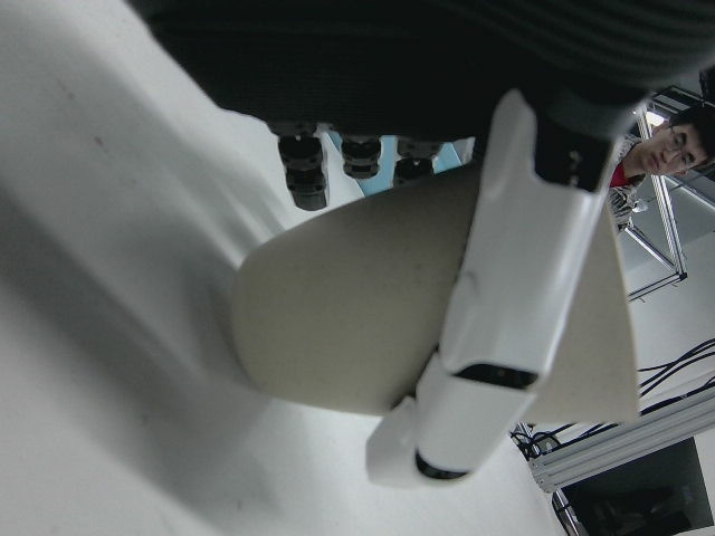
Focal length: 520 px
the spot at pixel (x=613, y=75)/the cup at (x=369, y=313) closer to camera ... spot at pixel (x=613, y=75)
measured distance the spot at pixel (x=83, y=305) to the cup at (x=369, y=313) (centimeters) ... 6.4
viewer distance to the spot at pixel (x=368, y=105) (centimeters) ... 9.1
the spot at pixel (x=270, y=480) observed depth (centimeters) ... 15.2
